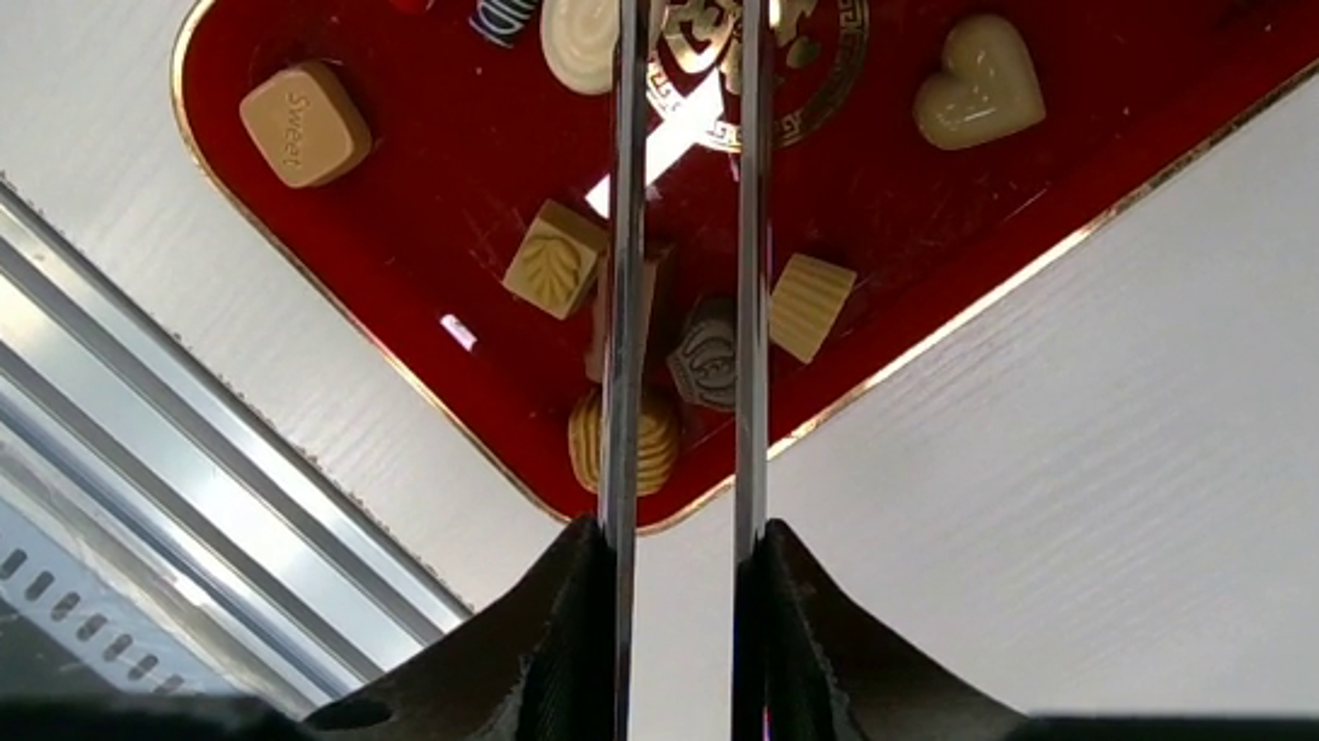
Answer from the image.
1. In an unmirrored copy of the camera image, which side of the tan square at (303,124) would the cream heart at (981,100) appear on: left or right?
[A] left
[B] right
[B]
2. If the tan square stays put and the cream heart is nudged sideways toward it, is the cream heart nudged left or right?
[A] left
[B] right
[A]
